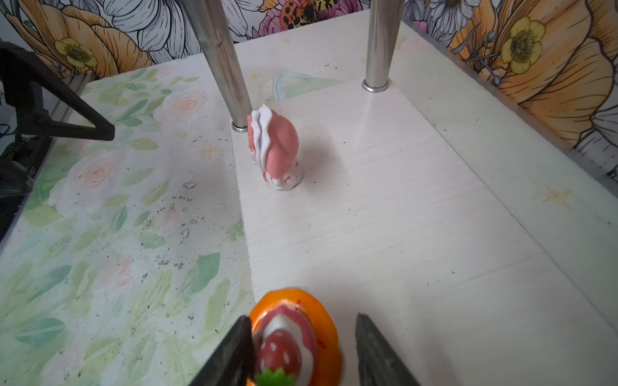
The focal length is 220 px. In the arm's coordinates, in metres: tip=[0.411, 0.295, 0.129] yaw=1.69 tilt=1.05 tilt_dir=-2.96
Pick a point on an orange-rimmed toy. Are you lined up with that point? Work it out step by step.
Orange-rimmed toy: pixel (294, 334)
Going straight down, the gripper lands at: (300, 327)
Offset right in the image ≈ 0.000 m
Offset up in the image ≈ -0.003 m
Image right, in the arm's axes = (cos(yaw), sin(yaw)) = (cos(1.69), sin(1.69)) = (-0.119, 0.993)
Image up, in the arm's axes = (-sin(yaw), cos(yaw)) = (-0.993, -0.119)
Move = offset right * image right + offset up * image up = 0.000 * (-0.119, 0.993) + (-0.003) * (-0.993, -0.119) = (0.003, 0.000) m
Goal = tip + move = (0.411, 0.295) + (0.003, 0.000) = (0.414, 0.295) m
Distance to move = sqrt(0.003^2 + 0.000^2) = 0.003 m
Lined up (within 0.02 m)? 0.003 < 0.02, so yes
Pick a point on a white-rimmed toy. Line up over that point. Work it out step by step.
White-rimmed toy: pixel (274, 147)
Going straight down, the gripper lands at: (300, 327)
Offset right in the image ≈ -0.019 m
Offset up in the image ≈ 0.104 m
Image right, in the arm's axes = (cos(yaw), sin(yaw)) = (cos(1.69), sin(1.69)) = (-0.119, 0.993)
Image up, in the arm's axes = (-sin(yaw), cos(yaw)) = (-0.993, -0.119)
Move = offset right * image right + offset up * image up = -0.019 * (-0.119, 0.993) + 0.104 * (-0.993, -0.119) = (-0.101, -0.031) m
Goal = tip + move = (0.411, 0.295) + (-0.101, -0.031) = (0.310, 0.264) m
Distance to move = sqrt((-0.101)^2 + (-0.031)^2) = 0.106 m
Lined up already (within 0.02 m)? 0.106 >= 0.02, so no
